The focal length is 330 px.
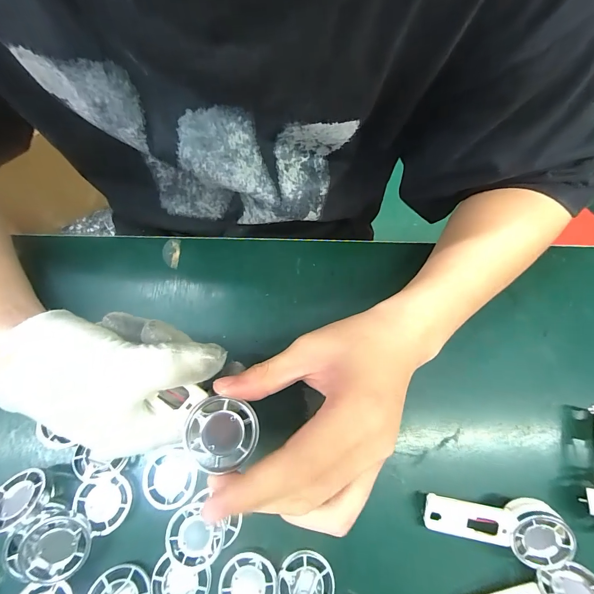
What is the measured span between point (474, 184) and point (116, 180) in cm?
34.0

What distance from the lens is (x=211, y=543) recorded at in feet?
0.717

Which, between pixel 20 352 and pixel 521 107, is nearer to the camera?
pixel 20 352

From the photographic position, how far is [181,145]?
243mm

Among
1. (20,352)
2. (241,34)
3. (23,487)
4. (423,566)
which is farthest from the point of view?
(423,566)

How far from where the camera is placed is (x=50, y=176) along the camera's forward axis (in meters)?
1.097

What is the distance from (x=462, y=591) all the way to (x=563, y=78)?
1.142 feet

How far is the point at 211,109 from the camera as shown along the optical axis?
0.820 ft

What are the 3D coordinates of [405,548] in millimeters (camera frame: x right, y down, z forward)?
(80, 188, 244)

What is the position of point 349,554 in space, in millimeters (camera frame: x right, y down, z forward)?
(39, 190, 241)

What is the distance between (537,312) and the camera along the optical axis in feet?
1.041

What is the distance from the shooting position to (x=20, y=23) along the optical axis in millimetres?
178

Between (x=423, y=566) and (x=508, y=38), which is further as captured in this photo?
(x=423, y=566)

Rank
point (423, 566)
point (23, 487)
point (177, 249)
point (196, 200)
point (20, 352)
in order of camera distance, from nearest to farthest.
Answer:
point (20, 352)
point (23, 487)
point (423, 566)
point (177, 249)
point (196, 200)

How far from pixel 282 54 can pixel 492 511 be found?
1.105 ft

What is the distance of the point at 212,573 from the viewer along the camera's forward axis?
0.720 ft

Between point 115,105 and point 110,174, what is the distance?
137mm

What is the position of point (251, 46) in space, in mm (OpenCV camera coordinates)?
(-28, -151, 200)

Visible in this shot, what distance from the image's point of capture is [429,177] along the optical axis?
0.295 meters

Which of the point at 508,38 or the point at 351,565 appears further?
the point at 351,565

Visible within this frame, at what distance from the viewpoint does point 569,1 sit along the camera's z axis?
17.5cm

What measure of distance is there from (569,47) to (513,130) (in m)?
0.050
